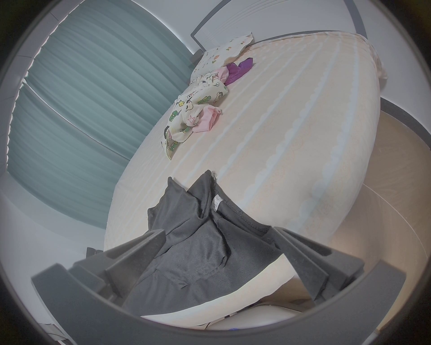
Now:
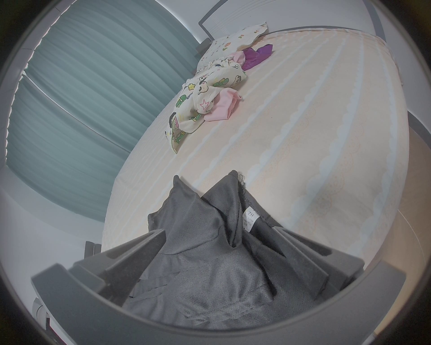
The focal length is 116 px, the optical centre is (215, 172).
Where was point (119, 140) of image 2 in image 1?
[118, 148]
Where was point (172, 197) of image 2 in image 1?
[166, 193]
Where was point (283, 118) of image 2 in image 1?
[247, 128]
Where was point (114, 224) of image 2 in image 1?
[116, 225]
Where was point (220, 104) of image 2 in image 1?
[203, 118]
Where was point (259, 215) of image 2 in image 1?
[222, 199]
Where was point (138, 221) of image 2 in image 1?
[139, 217]
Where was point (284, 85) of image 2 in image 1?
[254, 99]
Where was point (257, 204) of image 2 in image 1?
[222, 192]
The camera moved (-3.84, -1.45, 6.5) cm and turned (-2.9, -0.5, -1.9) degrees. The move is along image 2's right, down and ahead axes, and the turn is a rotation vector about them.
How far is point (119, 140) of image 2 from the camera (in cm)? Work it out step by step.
In image 1: (118, 148)
Lens distortion: too large to triangulate
Depth by eye ≈ 124.5 cm
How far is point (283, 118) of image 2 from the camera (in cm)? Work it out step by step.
In image 1: (247, 128)
Lens distortion: too large to triangulate
Depth by eye ≈ 16.6 cm
